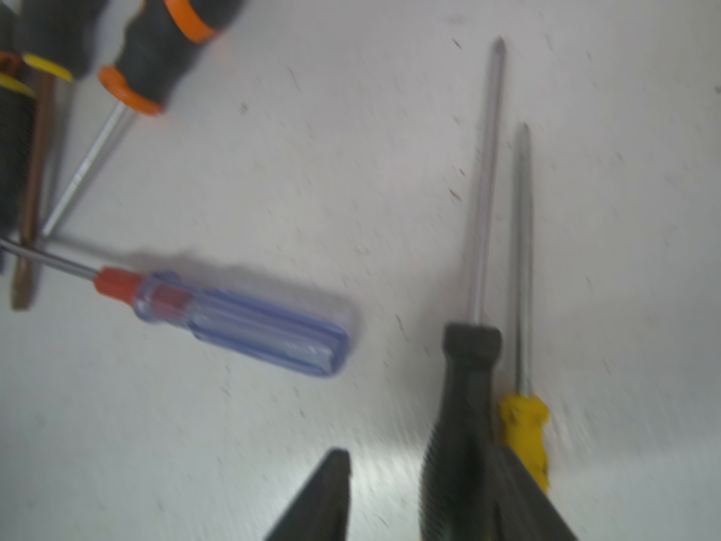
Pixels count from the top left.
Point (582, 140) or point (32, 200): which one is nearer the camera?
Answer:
point (582, 140)
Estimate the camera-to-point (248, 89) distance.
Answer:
13.7 centimeters
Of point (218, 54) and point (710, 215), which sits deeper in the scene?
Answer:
point (218, 54)
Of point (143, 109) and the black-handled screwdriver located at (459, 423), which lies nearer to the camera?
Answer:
the black-handled screwdriver located at (459, 423)
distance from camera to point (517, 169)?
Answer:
11.0 centimeters
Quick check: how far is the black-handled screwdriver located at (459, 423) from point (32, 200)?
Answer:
19.4 centimeters
